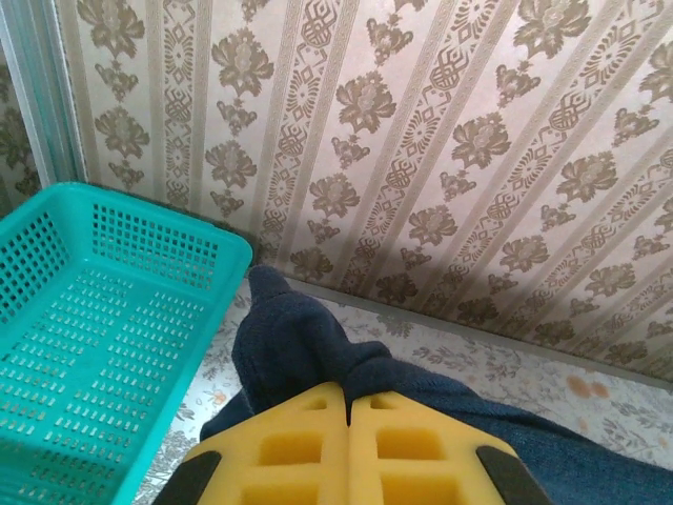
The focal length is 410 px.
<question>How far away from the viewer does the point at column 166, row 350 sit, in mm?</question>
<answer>503 millimetres</answer>
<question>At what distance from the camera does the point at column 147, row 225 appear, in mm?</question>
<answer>524 millimetres</answer>
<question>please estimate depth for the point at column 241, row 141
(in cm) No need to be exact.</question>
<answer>51 centimetres</answer>
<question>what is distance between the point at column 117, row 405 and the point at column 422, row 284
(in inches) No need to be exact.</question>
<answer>17 inches</answer>
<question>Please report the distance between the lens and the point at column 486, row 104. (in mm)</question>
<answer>446 millimetres</answer>
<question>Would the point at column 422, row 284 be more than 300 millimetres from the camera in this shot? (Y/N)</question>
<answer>Y</answer>
